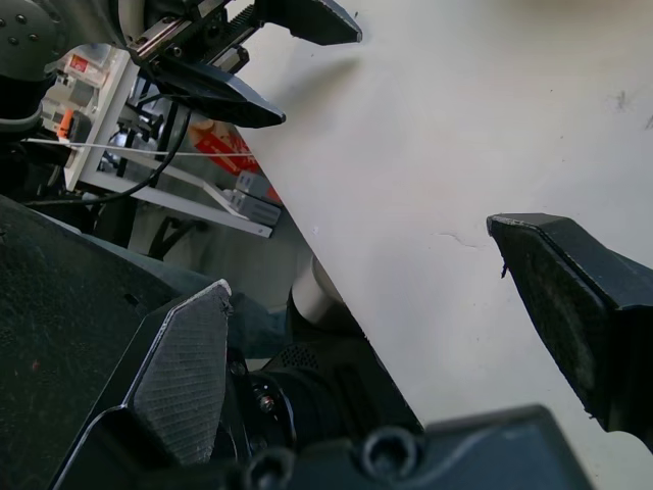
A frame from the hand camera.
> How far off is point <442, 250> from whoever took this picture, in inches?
approximately 6 in
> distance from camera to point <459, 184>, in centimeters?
approximately 17 cm
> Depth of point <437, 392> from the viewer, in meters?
approximately 0.14 m
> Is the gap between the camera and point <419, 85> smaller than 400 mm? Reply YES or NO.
YES
